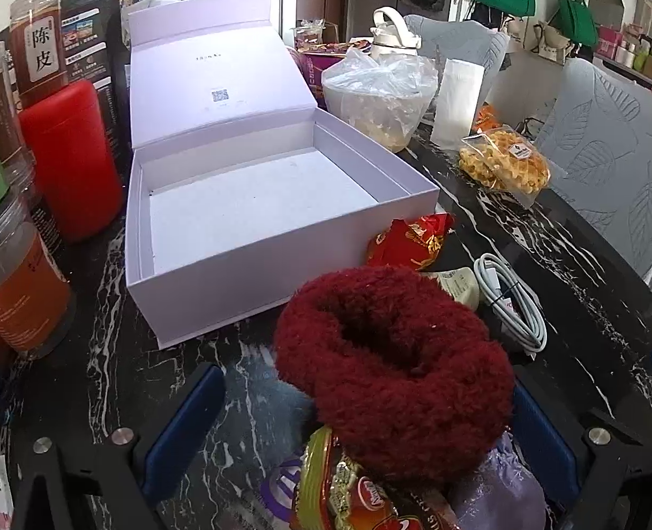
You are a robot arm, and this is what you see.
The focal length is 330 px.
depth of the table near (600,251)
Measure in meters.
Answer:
Looks like 0.273 m.
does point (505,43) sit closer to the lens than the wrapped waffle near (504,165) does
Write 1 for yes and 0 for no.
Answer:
0
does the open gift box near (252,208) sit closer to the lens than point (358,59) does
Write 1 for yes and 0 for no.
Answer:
1
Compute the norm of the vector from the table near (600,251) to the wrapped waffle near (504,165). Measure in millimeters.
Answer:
roughly 151 mm
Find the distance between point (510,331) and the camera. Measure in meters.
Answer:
It's about 0.182 m away.
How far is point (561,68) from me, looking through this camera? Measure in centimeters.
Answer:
That's 147.7 cm.
